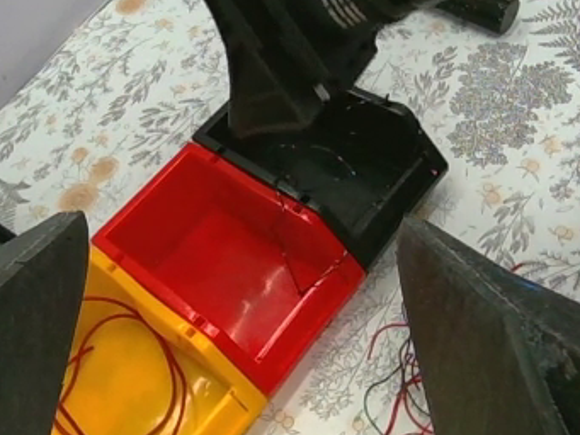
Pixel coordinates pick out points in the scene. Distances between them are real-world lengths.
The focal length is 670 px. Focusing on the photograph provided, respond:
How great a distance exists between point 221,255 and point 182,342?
4.66 inches

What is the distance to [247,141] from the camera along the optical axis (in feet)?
2.04

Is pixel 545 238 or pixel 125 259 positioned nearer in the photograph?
pixel 125 259

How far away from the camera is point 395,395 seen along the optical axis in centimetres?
51.0

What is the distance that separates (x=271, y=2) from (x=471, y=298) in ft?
0.91

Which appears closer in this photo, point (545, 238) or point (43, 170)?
point (545, 238)

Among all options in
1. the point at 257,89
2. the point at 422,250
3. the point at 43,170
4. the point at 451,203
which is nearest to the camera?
the point at 422,250

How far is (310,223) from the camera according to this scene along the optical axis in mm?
507

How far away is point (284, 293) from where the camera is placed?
0.56m

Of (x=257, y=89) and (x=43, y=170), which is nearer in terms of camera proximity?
(x=257, y=89)

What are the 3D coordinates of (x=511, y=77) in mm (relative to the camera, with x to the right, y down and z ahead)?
(212, -135, 644)

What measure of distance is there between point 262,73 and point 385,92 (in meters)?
0.30

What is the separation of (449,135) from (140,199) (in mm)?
288

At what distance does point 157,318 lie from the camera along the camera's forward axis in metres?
0.49

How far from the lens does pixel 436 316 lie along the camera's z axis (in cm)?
12.5

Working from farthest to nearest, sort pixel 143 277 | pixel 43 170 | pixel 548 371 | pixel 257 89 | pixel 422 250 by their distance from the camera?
1. pixel 43 170
2. pixel 143 277
3. pixel 257 89
4. pixel 422 250
5. pixel 548 371

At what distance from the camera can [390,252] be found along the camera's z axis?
571 millimetres

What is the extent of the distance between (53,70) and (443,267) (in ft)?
2.41

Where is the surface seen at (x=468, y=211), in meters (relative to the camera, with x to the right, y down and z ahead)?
(0.150, -0.006, 0.577)

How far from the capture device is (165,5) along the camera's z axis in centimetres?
79.0

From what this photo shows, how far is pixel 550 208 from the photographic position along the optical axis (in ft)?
1.86

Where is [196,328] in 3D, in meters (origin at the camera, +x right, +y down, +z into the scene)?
(-0.066, 0.078, 0.477)

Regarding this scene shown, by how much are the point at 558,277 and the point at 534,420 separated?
48.5cm
